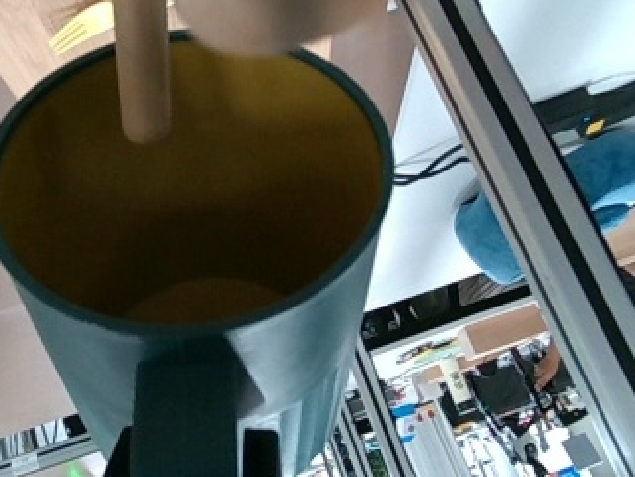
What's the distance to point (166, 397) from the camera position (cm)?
12.8 centimetres.

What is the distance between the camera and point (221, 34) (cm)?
6.9 centimetres.

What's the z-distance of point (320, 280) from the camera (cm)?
13.5 centimetres.

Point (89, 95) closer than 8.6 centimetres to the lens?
No.

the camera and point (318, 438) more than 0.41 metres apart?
No.

